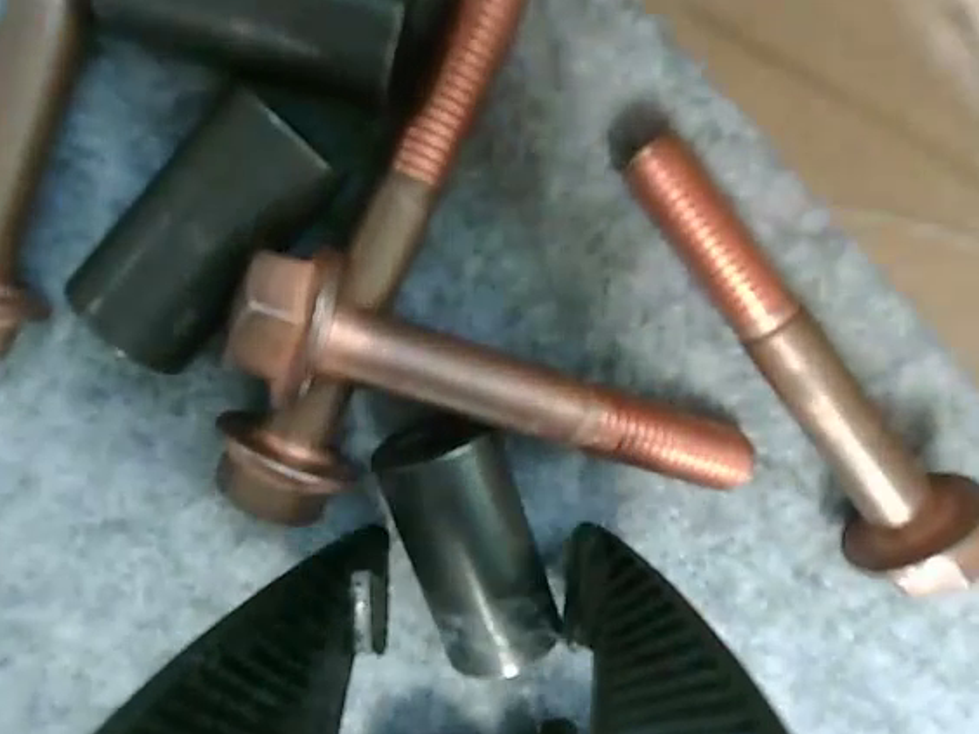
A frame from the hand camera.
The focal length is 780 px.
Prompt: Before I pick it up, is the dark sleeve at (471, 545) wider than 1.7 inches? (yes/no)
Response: no

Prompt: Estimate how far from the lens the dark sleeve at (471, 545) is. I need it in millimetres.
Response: It's roughly 107 millimetres from the lens.

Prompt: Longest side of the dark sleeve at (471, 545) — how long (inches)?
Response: 1.5 inches or so.

